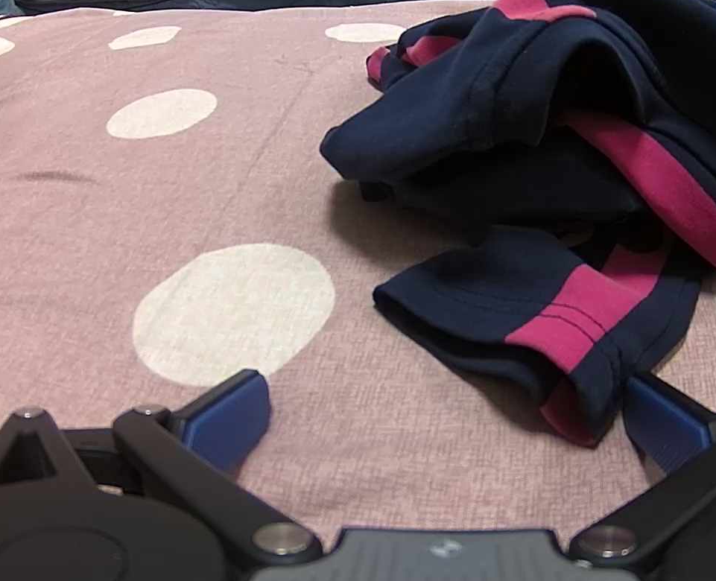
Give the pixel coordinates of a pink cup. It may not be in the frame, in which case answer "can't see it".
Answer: can't see it
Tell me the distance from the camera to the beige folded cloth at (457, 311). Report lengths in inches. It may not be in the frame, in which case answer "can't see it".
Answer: can't see it
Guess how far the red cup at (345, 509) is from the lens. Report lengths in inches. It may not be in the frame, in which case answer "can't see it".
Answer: can't see it
